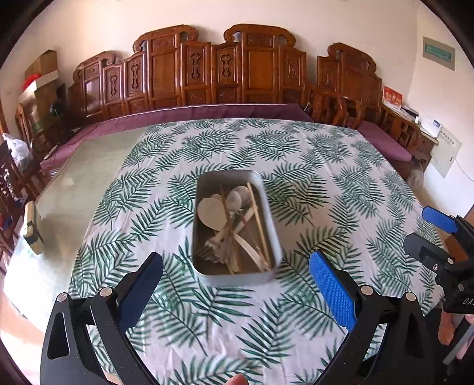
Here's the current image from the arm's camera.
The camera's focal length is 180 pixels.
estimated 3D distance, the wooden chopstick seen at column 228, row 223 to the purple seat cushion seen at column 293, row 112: 42.2 in
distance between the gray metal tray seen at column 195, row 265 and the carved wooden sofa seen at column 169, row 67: 54.3 in
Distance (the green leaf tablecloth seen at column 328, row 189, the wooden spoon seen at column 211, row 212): 11.3 in
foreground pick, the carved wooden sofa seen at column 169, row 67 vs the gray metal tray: The gray metal tray
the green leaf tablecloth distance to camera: 15.8 in
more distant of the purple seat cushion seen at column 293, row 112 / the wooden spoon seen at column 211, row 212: The purple seat cushion
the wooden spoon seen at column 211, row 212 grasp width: 2.2 in
